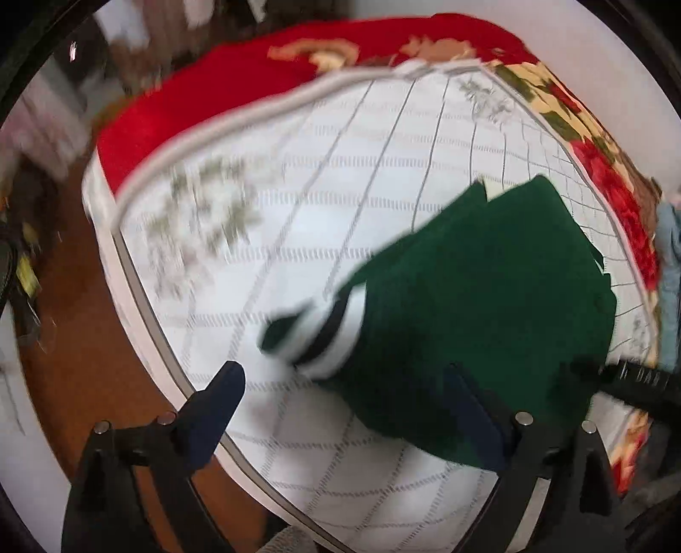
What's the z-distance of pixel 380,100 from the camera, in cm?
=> 30.9cm
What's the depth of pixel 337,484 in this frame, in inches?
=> 6.8in
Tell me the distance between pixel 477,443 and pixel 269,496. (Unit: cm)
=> 19.4cm
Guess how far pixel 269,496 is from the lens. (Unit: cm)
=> 16.4cm
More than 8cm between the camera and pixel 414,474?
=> yes
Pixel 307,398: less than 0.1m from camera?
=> no
